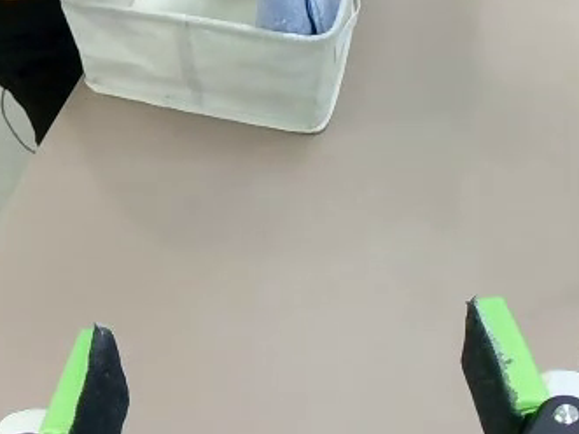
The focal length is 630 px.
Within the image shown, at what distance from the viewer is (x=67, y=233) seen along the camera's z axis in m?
0.601

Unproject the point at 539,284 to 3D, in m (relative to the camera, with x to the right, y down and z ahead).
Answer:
(0.247, 0.070, 0.594)

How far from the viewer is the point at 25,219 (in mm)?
605

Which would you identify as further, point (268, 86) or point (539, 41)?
point (539, 41)

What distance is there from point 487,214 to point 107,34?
42.2 centimetres

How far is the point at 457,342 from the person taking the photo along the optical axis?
22.37 inches

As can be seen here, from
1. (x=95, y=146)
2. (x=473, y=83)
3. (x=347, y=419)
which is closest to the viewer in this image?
(x=347, y=419)

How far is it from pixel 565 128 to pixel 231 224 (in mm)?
393

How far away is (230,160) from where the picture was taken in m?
0.645

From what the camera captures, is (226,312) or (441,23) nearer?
(226,312)

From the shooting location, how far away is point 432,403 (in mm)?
543

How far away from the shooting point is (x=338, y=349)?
563 mm

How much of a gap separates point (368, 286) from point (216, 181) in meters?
0.184

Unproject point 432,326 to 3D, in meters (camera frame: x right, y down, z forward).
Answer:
(0.133, 0.102, 0.574)

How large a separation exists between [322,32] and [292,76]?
0.052 metres

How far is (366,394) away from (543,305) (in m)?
0.194

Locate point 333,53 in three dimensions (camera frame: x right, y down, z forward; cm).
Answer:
(4.2, -15.0, 57.4)

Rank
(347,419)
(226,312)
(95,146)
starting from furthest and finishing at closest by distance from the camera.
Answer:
1. (95,146)
2. (226,312)
3. (347,419)

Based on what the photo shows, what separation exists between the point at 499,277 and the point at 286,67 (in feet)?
0.945

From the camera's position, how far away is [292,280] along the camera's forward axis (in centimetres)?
58.9

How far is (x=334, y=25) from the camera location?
1.796 ft

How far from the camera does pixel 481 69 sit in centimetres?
71.1

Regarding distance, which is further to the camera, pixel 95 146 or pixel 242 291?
pixel 95 146
